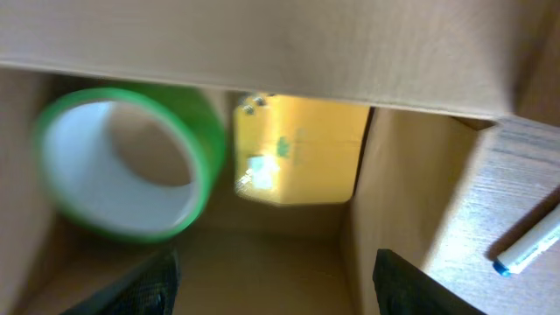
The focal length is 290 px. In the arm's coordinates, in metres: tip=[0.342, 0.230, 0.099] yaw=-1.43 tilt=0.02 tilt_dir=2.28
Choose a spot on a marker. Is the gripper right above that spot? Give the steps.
Marker: pixel (539, 239)
Spot straight below the gripper: (280, 153)
Error right in the picture ≈ 0.204 m
Error up in the picture ≈ -0.080 m
Picture right, in the arm's axes = (cos(yaw), sin(yaw)) = (cos(-1.43), sin(-1.43)) = (0.140, -0.990)
Picture up, in the arm's axes = (-sin(yaw), cos(yaw)) = (0.990, 0.140)
Move = error right × picture right + error up × picture up = 0.204 × (0.140, -0.990) + (-0.080) × (0.990, 0.140) = (-0.051, -0.213) m
Goal = tip + move = (0.342, 0.230) + (-0.051, -0.213) = (0.291, 0.017) m
Length of the move = √((-0.051)² + (-0.213)²) = 0.219 m
Lined up (within 0.02 m)? 0.219 ≥ 0.02, so no
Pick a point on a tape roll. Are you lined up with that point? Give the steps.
Tape roll: pixel (135, 209)
Spot straight below the gripper: (280, 153)
Error right in the picture ≈ -0.092 m
Error up in the picture ≈ -0.034 m
Picture right, in the arm's axes = (cos(yaw), sin(yaw)) = (cos(-1.43), sin(-1.43)) = (0.140, -0.990)
Picture up, in the arm's axes = (-sin(yaw), cos(yaw)) = (0.990, 0.140)
Move = error right × picture right + error up × picture up = -0.092 × (0.140, -0.990) + (-0.034) × (0.990, 0.140) = (-0.047, 0.086) m
Goal = tip + move = (0.342, 0.230) + (-0.047, 0.086) = (0.295, 0.316) m
Length of the move = √((-0.047)² + 0.086²) = 0.098 m
Lined up (within 0.02 m)? 0.098 ≥ 0.02, so no
